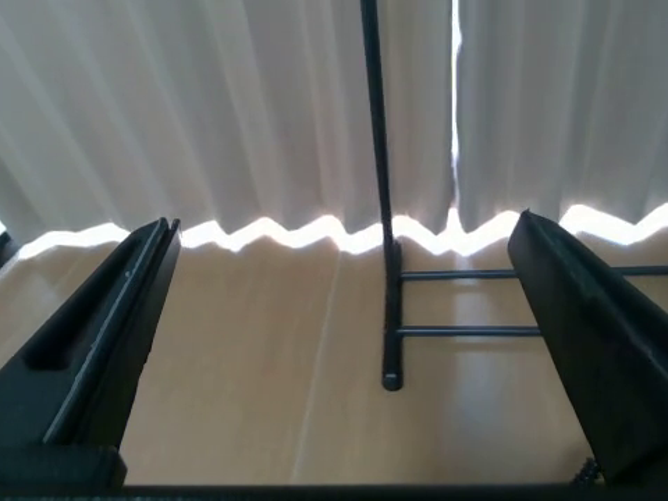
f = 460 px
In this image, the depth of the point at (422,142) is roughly 43in.
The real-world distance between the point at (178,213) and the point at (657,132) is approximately 48in.
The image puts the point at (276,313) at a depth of 45in.
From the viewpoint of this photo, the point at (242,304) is 47in away.
